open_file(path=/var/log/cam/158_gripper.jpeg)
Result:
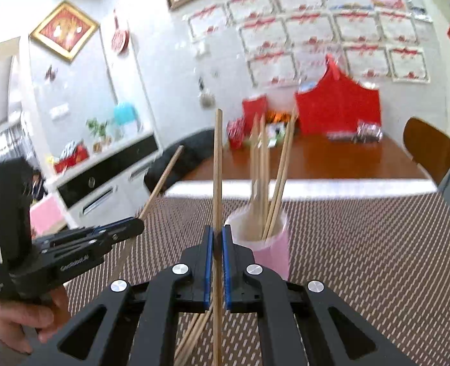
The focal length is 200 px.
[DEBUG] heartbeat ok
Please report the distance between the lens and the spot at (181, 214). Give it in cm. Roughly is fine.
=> 49 centimetres.
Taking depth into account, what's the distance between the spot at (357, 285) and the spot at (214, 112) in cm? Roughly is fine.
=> 118 centimetres.
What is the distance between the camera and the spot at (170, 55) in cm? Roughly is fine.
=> 109 centimetres.
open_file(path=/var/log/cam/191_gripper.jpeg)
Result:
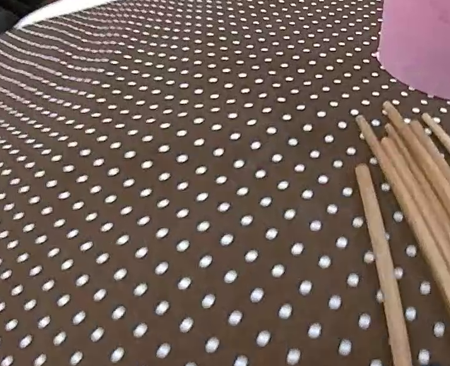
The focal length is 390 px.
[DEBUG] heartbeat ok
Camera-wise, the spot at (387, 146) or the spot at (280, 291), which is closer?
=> The spot at (280, 291).
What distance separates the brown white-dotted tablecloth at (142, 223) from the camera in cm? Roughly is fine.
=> 16 centimetres.
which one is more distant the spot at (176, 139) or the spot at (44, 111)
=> The spot at (44, 111).
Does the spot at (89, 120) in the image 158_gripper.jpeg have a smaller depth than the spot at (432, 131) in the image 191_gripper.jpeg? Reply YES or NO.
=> NO.
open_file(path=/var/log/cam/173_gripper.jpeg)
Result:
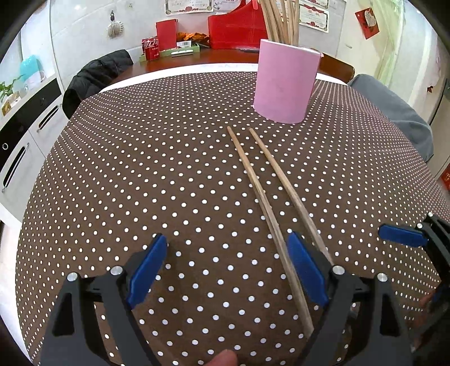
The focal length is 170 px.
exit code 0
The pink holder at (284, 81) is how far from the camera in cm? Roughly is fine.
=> 17 centimetres.
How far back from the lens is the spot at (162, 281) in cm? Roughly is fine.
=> 10 centimetres.
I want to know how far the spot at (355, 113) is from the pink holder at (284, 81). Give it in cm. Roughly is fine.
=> 24 centimetres.
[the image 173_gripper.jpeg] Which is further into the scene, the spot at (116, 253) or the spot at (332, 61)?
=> The spot at (332, 61).
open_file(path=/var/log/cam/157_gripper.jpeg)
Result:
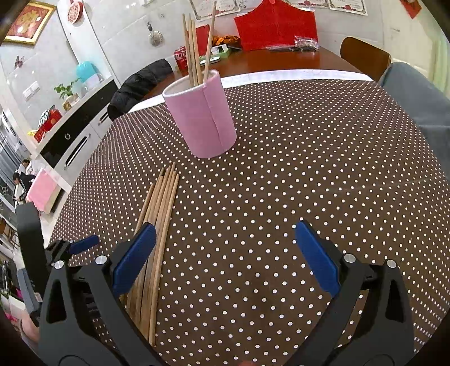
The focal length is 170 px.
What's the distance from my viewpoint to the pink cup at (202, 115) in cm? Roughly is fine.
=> 20 centimetres.
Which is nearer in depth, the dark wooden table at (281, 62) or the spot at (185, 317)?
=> The spot at (185, 317).
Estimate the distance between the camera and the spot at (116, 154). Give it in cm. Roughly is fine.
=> 35 centimetres.
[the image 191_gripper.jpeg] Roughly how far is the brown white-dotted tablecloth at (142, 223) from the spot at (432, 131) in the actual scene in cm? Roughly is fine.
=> 15 centimetres.
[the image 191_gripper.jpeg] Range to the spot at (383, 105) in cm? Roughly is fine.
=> 19 centimetres.
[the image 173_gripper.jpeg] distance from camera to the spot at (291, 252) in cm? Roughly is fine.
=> 10 centimetres.
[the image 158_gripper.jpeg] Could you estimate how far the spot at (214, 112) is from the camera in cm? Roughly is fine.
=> 119 centimetres.
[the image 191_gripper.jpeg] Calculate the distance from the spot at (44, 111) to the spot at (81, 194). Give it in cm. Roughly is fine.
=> 10 centimetres.
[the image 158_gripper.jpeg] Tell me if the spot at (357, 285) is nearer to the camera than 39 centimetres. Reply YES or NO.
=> YES.
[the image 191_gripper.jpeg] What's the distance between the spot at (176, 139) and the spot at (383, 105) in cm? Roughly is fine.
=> 11 centimetres.
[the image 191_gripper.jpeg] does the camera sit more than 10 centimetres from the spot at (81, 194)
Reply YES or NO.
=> YES.
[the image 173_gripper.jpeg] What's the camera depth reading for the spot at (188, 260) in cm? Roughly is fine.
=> 11 centimetres.
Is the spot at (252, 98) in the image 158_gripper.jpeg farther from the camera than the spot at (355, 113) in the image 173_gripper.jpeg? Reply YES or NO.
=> YES.
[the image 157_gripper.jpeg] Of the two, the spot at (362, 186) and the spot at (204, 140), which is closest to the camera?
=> The spot at (362, 186).
